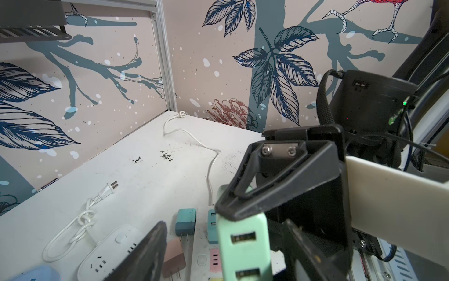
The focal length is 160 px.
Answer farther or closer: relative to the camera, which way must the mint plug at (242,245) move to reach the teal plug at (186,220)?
farther
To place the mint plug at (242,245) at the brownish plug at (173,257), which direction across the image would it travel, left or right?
left
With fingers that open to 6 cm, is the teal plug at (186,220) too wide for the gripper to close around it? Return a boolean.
False
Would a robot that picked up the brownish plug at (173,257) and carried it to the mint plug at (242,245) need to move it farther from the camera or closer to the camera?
closer
